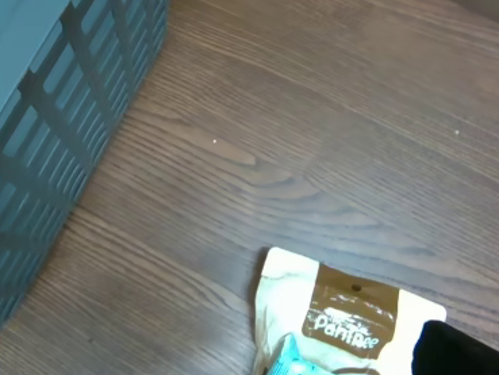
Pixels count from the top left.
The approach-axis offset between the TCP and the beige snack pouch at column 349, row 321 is 0.199 m.
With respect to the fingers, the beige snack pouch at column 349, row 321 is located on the right.
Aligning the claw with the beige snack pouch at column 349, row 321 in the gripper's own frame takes 0.122 m right and 0.183 m down.
